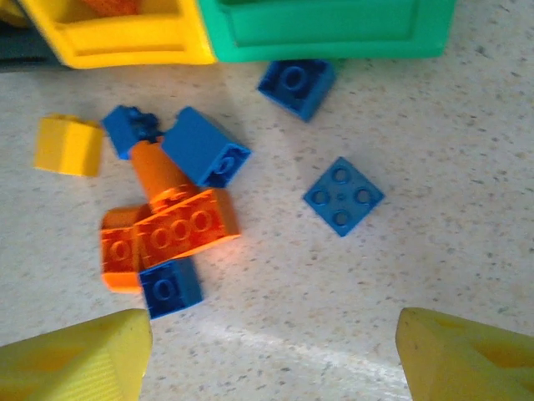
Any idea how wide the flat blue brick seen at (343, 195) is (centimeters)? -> 3.1 cm.
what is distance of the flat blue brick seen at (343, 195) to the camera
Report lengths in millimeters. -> 171 mm.
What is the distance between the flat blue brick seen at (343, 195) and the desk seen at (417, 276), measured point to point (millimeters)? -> 61 mm.
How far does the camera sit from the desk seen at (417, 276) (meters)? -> 0.177 m.
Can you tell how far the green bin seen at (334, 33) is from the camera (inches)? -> 6.3 in.
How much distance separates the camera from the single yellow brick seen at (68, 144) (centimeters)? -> 23.3 cm.
